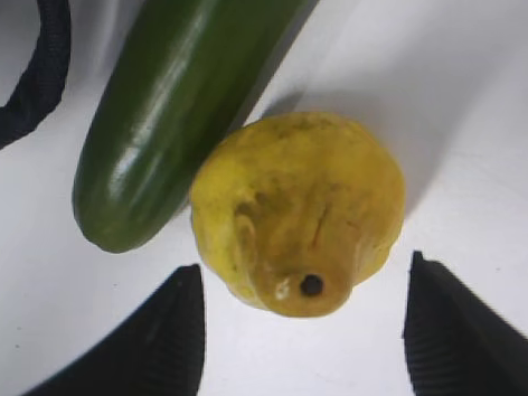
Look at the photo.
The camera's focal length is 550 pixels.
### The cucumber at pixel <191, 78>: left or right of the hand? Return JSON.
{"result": "left"}

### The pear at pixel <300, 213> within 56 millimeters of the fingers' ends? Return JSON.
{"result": true}

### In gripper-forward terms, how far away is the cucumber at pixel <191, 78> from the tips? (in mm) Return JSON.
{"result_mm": 84}

